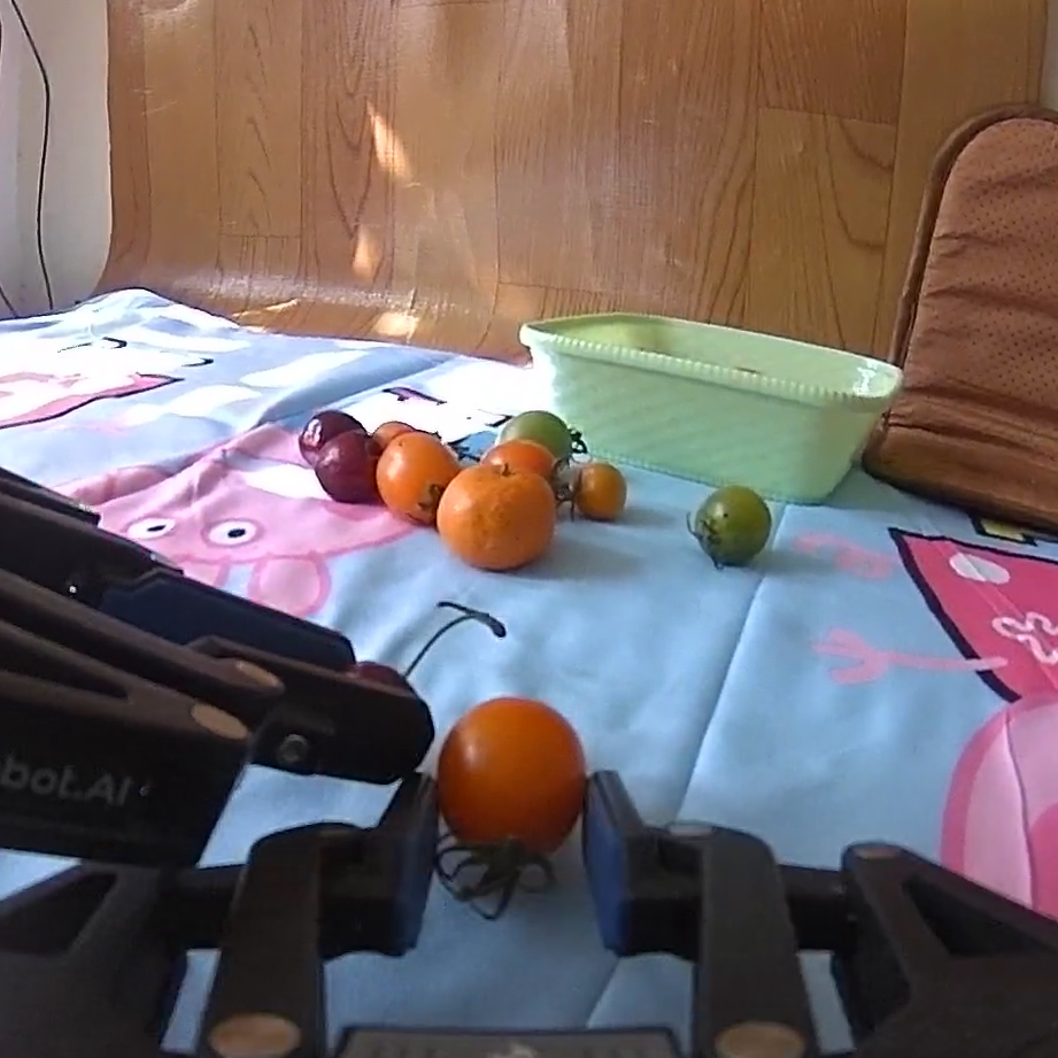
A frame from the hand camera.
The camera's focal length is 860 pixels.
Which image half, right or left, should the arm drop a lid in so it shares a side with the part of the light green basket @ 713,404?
Right
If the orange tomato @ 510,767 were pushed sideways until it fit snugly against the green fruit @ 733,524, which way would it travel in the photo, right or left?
Right
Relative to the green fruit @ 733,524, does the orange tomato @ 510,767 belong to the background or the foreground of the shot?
The foreground
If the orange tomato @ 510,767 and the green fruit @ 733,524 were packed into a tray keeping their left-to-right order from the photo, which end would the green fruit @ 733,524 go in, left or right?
Right
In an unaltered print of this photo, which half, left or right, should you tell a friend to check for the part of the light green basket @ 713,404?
Right
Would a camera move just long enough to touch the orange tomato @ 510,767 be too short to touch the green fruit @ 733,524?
Yes
